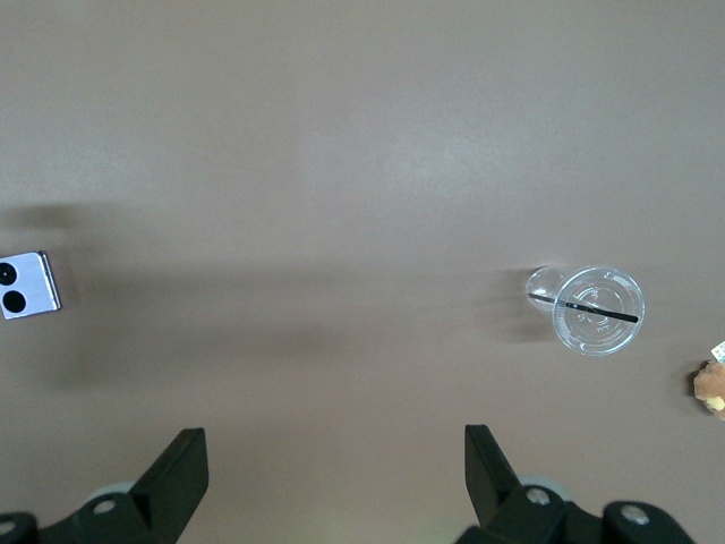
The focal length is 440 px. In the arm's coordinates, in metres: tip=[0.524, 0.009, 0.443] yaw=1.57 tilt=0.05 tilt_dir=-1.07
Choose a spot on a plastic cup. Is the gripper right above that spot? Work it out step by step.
Plastic cup: at (598, 311)
Going straight down, the gripper lands at: (367, 272)
Gap right in the image ≈ 0.248 m
Gap up in the image ≈ -0.024 m
Image right, in the arm's axes = (cos(yaw), sin(yaw)) = (cos(1.57), sin(1.57)) = (0.001, 1.000)
Image up, in the arm's axes = (-sin(yaw), cos(yaw)) = (-1.000, 0.001)
Move = gap right · image right + gap up · image up = 0.248 · (0.001, 1.000) + (-0.024) · (-1.000, 0.001) = (0.024, 0.248) m
Target = tip + move = (0.524, 0.009) + (0.024, 0.248) = (0.548, 0.257) m
Distance to move = √(0.024² + 0.248²) = 0.249 m
Lined up (within 0.02 m)? 0.249 ≥ 0.02, so no
